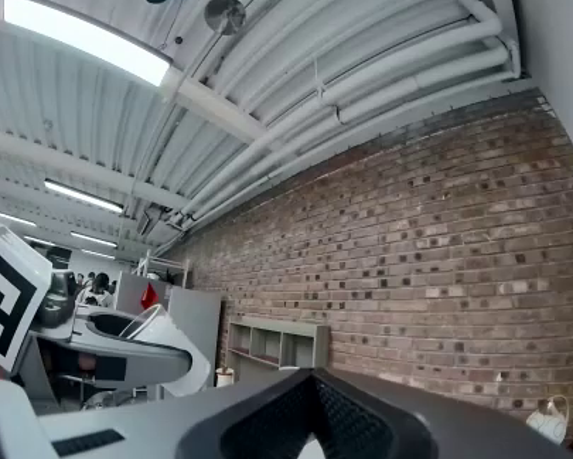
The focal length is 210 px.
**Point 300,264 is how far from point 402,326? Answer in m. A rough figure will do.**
around 0.79 m

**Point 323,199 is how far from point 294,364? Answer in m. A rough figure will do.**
around 1.13 m

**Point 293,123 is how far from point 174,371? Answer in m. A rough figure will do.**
around 1.44 m

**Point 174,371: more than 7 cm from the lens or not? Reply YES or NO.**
YES

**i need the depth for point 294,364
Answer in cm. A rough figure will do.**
around 117 cm

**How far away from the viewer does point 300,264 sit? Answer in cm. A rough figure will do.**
around 145 cm

